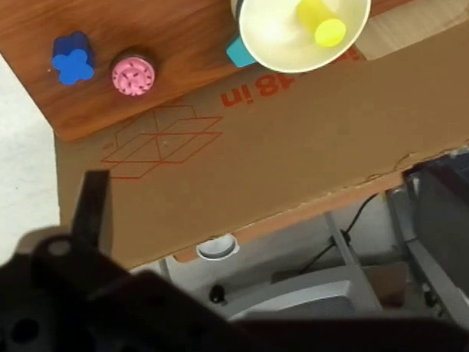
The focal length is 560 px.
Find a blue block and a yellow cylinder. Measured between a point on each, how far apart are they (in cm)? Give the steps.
Blue block: pixel (71, 47), depth ~ 55.5 cm
Yellow cylinder: pixel (327, 27), depth ~ 52.7 cm
Difference across the image ~ 24.5 cm
Depth difference = 55.5 - 52.7 = 2.8 cm
Total distance = sqrt(difference across the image**2 + depth difference**2) = sqrt(24.5**2 + 2.8**2) = 24.7 cm
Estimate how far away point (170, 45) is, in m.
0.595
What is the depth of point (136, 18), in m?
0.574
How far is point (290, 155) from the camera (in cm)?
56.1
